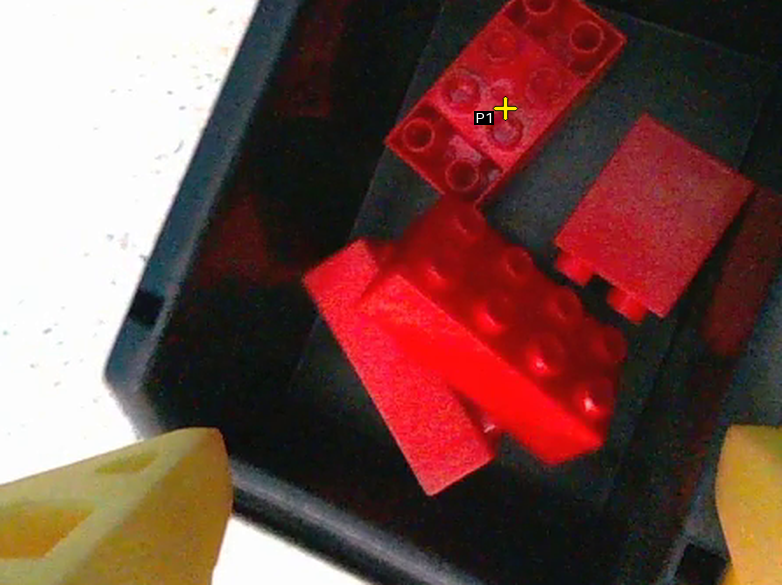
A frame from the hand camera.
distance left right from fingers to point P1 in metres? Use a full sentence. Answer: Measured sideways from the fingers, the position of point P1 is 0.010 metres to the right.
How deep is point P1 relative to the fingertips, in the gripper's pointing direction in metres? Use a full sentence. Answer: The remaining forward travel before the fingers are even with point P1 is 0.107 metres.
